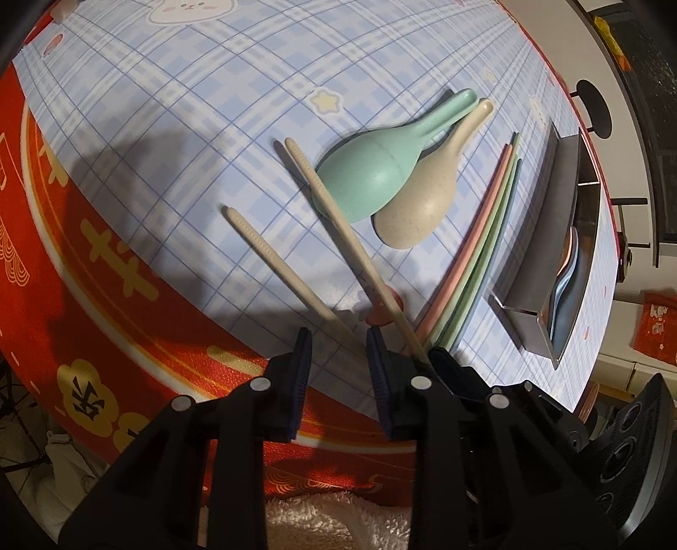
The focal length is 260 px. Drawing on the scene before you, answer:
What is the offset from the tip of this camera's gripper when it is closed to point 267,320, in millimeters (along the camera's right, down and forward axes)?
(-34, -11, -9)

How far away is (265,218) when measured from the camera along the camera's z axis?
0.386ft

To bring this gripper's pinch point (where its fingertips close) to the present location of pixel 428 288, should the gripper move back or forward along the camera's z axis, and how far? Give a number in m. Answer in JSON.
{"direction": "forward", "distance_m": 0.021}

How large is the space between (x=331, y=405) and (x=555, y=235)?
0.222m

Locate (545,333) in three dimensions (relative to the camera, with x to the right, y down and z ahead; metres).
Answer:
(0.157, 0.047, 0.147)

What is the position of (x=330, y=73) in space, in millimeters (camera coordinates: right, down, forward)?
(-5, -116, 121)

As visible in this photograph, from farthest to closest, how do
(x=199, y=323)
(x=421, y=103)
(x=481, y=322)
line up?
(x=481, y=322)
(x=421, y=103)
(x=199, y=323)

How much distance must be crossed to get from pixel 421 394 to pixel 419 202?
3.71 inches

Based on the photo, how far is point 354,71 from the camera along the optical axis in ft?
0.412

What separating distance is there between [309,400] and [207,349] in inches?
2.43

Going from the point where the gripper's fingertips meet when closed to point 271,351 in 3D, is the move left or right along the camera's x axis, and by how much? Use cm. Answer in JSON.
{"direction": "left", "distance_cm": 3.4}

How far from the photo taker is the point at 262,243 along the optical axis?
117mm

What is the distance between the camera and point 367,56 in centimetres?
12.7

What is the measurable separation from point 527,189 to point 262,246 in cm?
23.2

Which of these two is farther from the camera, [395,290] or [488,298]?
[488,298]

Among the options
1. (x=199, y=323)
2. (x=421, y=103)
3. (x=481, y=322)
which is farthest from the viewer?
(x=481, y=322)

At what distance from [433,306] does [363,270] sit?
5.4cm

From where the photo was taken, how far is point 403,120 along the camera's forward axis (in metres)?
0.139

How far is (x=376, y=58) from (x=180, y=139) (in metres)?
0.133

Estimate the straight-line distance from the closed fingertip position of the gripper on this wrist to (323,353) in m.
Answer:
0.012

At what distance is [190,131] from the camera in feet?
0.328

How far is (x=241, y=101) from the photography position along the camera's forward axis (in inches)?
4.21

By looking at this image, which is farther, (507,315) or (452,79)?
(507,315)

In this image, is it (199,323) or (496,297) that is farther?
(496,297)

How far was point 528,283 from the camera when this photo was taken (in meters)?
0.169

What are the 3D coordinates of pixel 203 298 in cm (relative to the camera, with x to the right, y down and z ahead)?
(-6.3, 1.3, 11.0)

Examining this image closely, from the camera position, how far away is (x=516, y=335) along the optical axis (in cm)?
19.4
